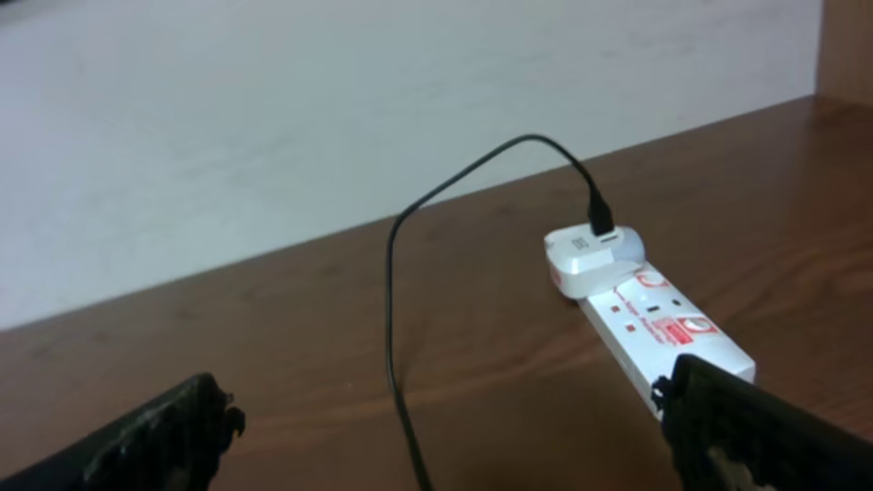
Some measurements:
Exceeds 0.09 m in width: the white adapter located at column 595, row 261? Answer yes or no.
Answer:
No.
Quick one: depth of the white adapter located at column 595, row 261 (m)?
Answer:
0.325 m.
